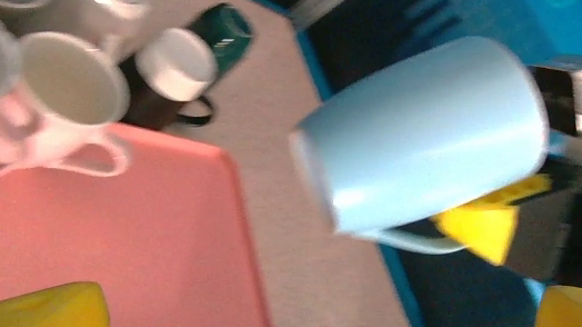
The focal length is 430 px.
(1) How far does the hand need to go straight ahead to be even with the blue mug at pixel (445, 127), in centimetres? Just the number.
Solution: 11.0
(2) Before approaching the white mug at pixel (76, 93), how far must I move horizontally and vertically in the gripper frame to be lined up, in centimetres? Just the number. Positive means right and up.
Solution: (-19.4, -4.2)
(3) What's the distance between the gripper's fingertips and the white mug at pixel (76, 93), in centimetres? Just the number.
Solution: 32.0
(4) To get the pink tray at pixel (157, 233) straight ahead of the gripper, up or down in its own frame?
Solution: down
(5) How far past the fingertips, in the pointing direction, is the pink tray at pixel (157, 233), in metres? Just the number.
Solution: 0.280
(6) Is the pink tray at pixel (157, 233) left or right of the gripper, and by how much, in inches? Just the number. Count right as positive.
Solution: -6.5
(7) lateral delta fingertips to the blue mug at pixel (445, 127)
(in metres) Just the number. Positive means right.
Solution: 0.055
